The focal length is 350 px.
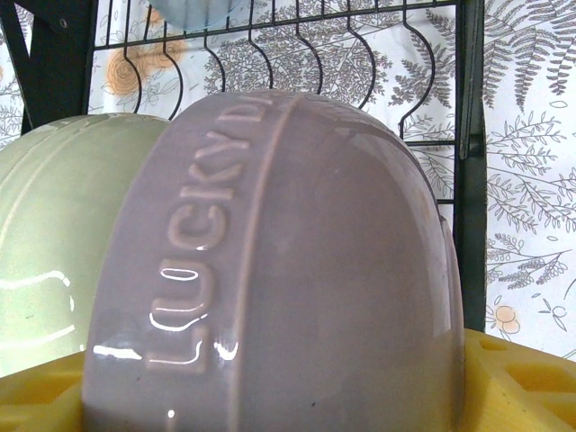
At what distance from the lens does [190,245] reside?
61mm

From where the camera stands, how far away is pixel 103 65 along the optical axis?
0.313 metres

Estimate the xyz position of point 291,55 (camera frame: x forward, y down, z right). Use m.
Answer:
(0.267, -0.123, 0.000)

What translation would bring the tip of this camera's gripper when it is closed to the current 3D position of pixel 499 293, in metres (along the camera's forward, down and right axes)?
(0.126, 0.014, 0.130)

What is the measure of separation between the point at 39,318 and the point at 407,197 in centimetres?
11.2

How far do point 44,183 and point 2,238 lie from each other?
2.1 cm

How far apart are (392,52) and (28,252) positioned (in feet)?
0.800

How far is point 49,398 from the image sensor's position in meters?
0.066

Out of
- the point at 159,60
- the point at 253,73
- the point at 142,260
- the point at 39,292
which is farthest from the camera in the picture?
the point at 159,60

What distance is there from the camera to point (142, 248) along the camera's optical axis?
62 millimetres

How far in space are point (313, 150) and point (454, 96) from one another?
20.9 centimetres

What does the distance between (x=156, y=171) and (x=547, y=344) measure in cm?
24.7

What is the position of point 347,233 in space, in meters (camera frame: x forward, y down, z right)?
(0.064, 0.003, 0.010)

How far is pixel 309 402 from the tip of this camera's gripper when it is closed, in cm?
3.8

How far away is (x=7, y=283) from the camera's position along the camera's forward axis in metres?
0.107

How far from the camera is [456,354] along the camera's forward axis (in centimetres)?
7.5

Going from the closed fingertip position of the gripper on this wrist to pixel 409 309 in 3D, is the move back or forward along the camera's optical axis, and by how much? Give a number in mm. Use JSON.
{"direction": "back", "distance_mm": 26}

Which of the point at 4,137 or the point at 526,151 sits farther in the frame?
the point at 4,137

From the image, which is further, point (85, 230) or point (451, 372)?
point (85, 230)

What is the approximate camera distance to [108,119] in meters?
0.142

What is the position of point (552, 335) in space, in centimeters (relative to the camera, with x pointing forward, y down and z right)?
(21.0, 7.2, 15.8)

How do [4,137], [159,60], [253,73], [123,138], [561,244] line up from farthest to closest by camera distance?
1. [4,137]
2. [159,60]
3. [253,73]
4. [561,244]
5. [123,138]

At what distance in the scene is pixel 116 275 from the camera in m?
0.062

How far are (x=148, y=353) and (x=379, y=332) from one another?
39 millimetres

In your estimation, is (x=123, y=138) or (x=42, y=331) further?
(x=123, y=138)

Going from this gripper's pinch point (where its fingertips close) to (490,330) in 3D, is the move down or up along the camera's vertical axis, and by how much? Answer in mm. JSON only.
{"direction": "down", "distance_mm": 37}

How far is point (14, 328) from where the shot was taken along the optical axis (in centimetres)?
10.7
